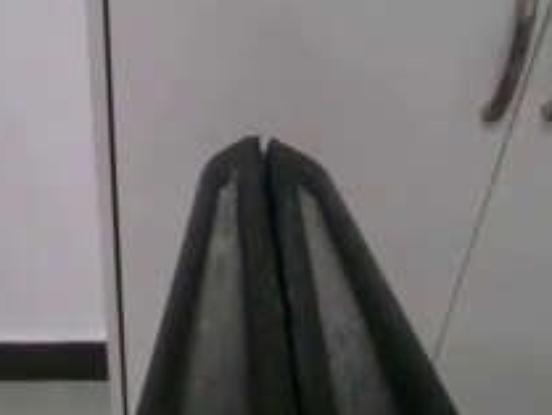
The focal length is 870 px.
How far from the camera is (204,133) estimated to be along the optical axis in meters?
0.486

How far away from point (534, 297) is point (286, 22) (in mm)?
297

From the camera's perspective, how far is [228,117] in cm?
48.1

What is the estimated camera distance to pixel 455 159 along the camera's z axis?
1.739 ft

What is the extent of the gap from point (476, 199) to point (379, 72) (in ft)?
0.407

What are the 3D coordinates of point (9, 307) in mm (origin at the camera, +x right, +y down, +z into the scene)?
(-301, 113, 952)

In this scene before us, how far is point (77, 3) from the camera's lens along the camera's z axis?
0.712m

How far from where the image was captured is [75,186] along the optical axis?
84.2 centimetres

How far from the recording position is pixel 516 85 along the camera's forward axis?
1.601 feet

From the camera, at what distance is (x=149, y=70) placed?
45.1cm

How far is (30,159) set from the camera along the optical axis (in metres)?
0.816

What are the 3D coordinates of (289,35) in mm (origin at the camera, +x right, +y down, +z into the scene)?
(5, -89, 452)

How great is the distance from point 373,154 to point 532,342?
0.777 feet

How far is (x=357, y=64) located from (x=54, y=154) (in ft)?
1.411

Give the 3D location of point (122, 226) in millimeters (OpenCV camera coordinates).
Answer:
(-94, 11, 522)

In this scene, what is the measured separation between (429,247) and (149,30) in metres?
0.247

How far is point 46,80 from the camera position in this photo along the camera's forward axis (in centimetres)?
75.8
